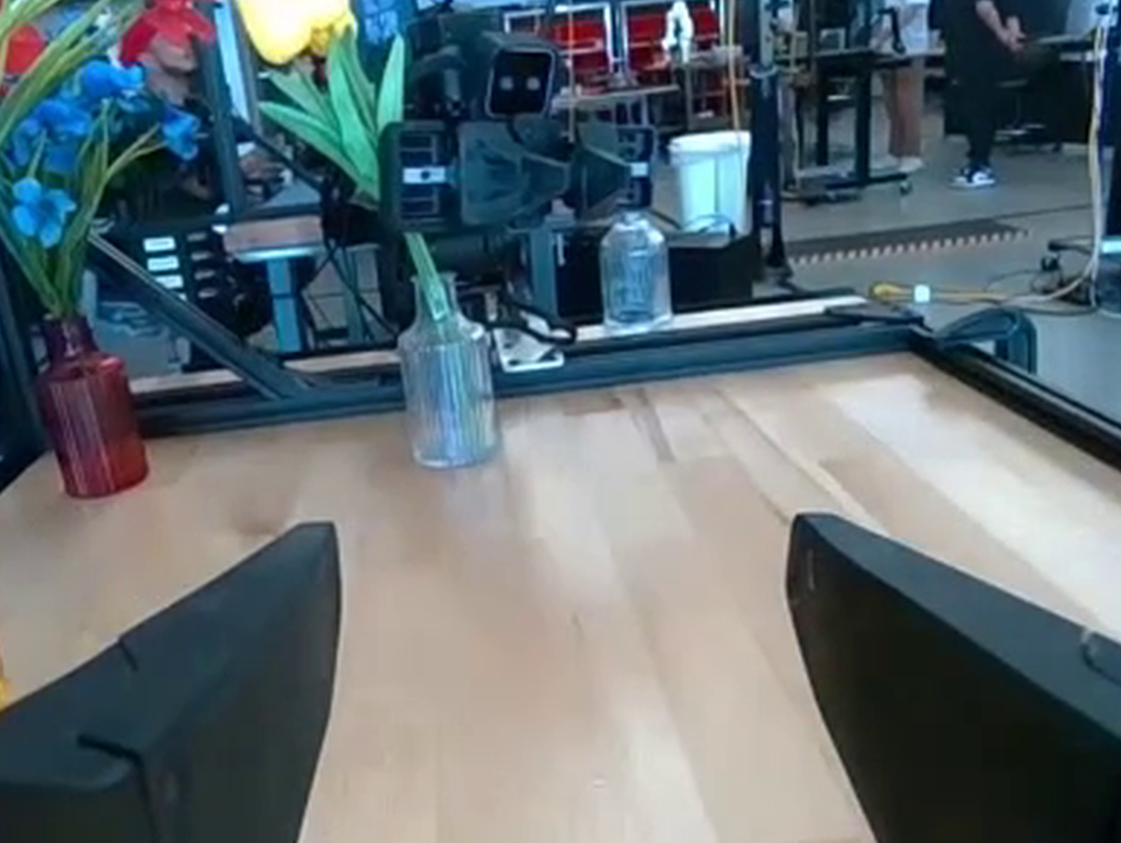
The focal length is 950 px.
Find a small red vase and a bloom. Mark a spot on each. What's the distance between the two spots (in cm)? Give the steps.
Small red vase: pixel (85, 399), depth ~ 65.8 cm
Bloom: pixel (42, 204), depth ~ 67.3 cm
Difference across the image ~ 14.4 cm
Depth difference = 67.3 - 65.8 = 1.5 cm
Distance = sqrt(difference across the image**2 + depth difference**2) = sqrt(14.4**2 + 1.5**2) = 14.5 cm
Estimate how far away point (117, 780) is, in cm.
5.5
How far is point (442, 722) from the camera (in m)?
0.385
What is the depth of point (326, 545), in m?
0.100
